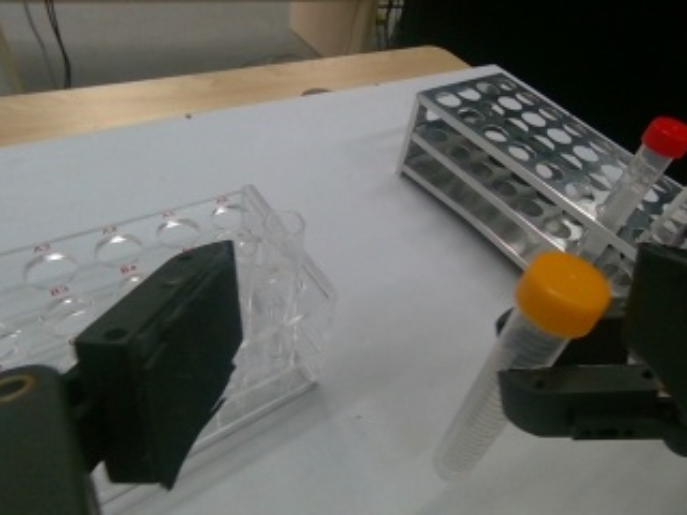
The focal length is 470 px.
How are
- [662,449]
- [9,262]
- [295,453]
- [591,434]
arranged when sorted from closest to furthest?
[591,434]
[9,262]
[295,453]
[662,449]

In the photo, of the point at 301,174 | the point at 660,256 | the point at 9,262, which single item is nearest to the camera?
the point at 660,256

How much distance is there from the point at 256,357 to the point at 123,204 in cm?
17.3

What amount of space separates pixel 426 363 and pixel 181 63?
1.90 meters

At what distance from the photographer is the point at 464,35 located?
1275 millimetres

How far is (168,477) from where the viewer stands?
74mm

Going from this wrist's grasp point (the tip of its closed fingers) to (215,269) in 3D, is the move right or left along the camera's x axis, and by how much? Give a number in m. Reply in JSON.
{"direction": "left", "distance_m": 0.043}

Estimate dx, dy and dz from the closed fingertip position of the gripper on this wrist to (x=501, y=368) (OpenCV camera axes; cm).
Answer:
(2.8, 3.1, 2.7)

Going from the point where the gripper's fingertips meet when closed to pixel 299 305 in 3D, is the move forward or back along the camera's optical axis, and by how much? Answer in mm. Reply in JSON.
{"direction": "forward", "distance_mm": 81}

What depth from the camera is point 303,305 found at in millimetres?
191

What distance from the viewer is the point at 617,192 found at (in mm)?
247

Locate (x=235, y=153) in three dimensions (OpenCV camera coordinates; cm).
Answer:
(-8.3, -8.1, 37.0)

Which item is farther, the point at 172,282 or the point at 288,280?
the point at 288,280

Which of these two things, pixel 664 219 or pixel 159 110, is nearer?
pixel 664 219

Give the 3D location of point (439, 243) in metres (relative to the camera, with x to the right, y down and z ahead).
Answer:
(0.070, -0.010, 0.334)

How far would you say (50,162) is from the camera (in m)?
0.33

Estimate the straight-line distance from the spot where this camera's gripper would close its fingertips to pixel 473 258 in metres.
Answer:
0.23

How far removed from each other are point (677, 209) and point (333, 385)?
23.4cm

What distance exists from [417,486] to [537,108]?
28.0 centimetres

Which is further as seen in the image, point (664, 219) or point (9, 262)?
point (664, 219)

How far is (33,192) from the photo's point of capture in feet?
1.01

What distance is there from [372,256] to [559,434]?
0.20 meters

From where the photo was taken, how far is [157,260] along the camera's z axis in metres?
0.20

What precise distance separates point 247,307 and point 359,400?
0.295 ft

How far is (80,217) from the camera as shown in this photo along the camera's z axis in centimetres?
30.0

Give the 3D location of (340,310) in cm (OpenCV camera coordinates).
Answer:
(-0.1, 3.1, 28.1)

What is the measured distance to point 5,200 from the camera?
30.1cm
